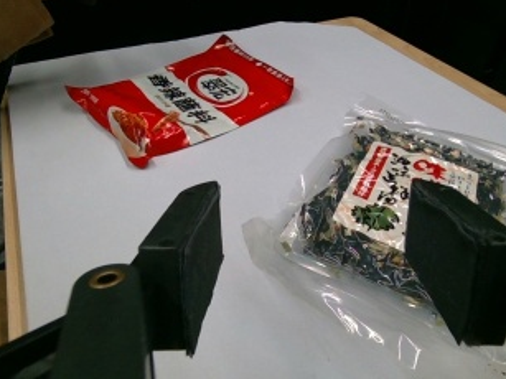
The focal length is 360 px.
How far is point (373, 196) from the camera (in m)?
0.291
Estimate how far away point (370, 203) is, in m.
0.286
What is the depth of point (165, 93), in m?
0.406
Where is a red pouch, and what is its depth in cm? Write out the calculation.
Pixel: (167, 109)
Endpoints: (104, 127), (277, 70)
Apparent span = sqrt((277 - 104)^2 + (127 - 70)^2) = 182 px
Real span: about 21.0 cm
Depth = focal length * real span / apparent span = 360 * 21.0 / 182 = 41.5 cm
